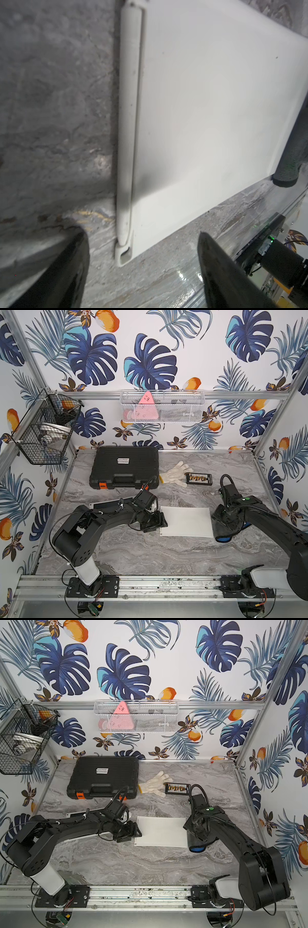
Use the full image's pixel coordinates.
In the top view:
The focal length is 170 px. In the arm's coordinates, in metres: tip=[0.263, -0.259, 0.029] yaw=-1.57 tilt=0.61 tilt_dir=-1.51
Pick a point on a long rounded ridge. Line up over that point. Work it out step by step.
Long rounded ridge: at (127, 120)
Where the gripper would land: (127, 221)
Error right in the image: about 0.003 m
Error up in the image: about 0.062 m
Image right, in the arm's axes = (cos(yaw), sin(yaw)) = (cos(-1.57), sin(-1.57)) = (0.001, -1.000)
Image up, in the arm's axes = (-sin(yaw), cos(yaw)) = (1.000, 0.001)
Move = error right * image right + error up * image up = 0.003 * (0.001, -1.000) + 0.062 * (1.000, 0.001) = (0.062, -0.003) m
Target = tip + move = (0.263, -0.259) + (0.062, -0.003) = (0.325, -0.262) m
Distance to move = sqrt(0.062^2 + (-0.003)^2) = 0.062 m
Lined up before the move (within 0.02 m)? 0.062 >= 0.02, so no
